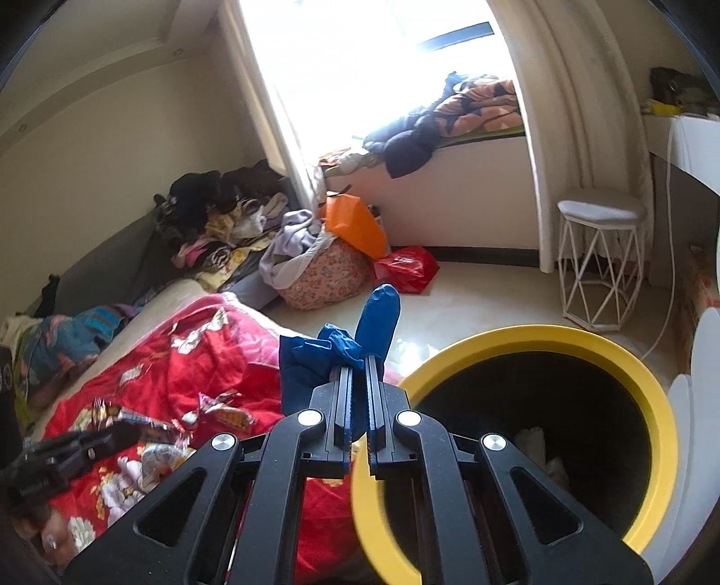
Can you estimate how far the point @ [324, 275] is from the surface at [493, 240]? Reply in plain English.
Straight line: 0.918 m.
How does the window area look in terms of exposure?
The window is overexposed, with bright daylight washing out the view outside.
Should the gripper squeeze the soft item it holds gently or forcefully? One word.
Gently
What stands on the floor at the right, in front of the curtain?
It is a stool with a round padded seat and a white wire-frame base.
Please tell me whether the blue plastic glove @ [333, 356] or the orange bag @ [356, 225] is farther from the camera. Reply in plain English.
That's the orange bag.
Report the depth value at the red bag @ [407, 266]. Reply in plain English.
The red bag @ [407, 266] sits about 1.438 m away.
